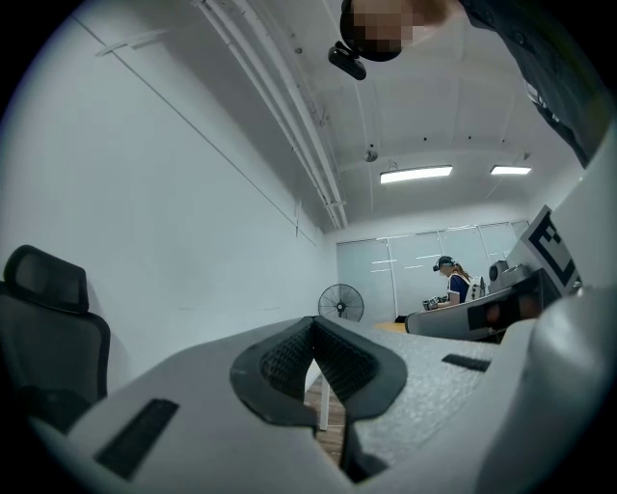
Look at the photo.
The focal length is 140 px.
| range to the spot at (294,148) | 1.4 m. |
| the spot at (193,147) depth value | 0.7 m. |
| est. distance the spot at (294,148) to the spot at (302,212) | 1.0 m. |
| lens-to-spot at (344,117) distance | 1.9 m. |
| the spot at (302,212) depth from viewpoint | 2.3 m. |
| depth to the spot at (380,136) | 2.1 m. |
